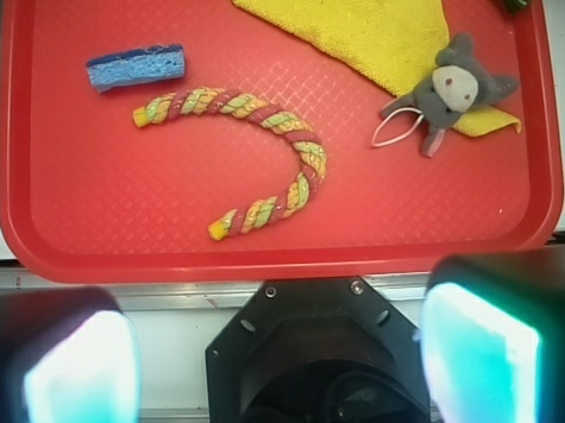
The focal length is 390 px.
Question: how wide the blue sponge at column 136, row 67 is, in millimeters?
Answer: 23

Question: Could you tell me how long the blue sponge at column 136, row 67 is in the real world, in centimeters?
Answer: 6.6

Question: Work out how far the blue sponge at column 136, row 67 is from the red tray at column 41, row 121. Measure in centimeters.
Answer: 8.8

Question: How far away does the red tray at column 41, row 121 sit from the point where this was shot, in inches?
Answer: 11.1

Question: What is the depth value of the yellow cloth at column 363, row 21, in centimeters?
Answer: 28.4

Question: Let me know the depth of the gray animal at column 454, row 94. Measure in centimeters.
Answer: 24.8

